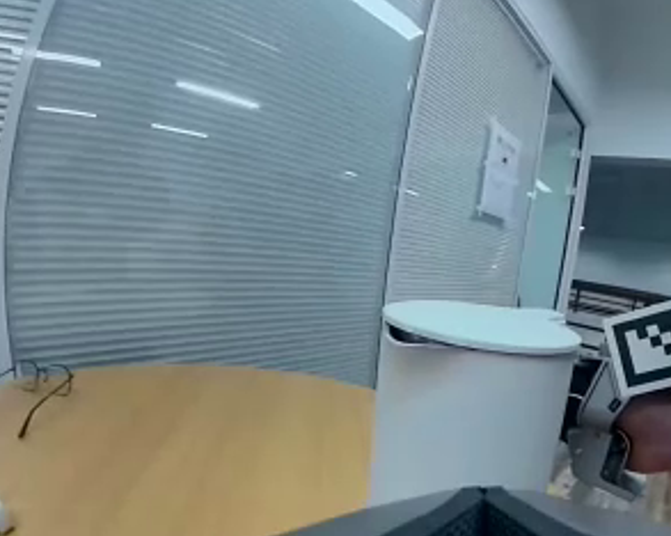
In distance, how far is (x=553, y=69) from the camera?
1807 mm

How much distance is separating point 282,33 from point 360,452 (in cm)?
104.6

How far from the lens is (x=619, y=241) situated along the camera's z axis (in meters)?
3.598

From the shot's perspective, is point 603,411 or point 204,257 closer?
point 603,411

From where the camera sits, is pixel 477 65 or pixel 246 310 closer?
pixel 246 310

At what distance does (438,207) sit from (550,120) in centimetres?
141.0

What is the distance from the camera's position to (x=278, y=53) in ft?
3.128

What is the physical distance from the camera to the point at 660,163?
6.413 feet

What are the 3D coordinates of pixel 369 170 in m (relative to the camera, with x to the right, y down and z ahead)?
(0.104, -0.329, 1.191)

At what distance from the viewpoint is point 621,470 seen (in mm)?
176

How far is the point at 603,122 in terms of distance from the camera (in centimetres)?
230.2

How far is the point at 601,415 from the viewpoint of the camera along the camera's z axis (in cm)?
18.4

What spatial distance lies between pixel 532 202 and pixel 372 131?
50.37 inches

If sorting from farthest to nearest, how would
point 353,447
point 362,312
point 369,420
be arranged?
point 362,312 → point 369,420 → point 353,447

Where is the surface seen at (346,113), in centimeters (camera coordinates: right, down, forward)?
(1.5, -48.6, 110.6)

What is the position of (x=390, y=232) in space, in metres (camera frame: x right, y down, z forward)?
(0.195, -0.132, 1.284)

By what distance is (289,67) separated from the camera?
0.981m

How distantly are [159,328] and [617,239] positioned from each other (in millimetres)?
4986

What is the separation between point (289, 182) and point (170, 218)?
332 mm

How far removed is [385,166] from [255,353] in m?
0.746

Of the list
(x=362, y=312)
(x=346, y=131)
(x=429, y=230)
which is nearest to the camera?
(x=346, y=131)

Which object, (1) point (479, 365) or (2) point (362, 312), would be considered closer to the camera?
(1) point (479, 365)

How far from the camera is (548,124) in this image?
199.5 cm
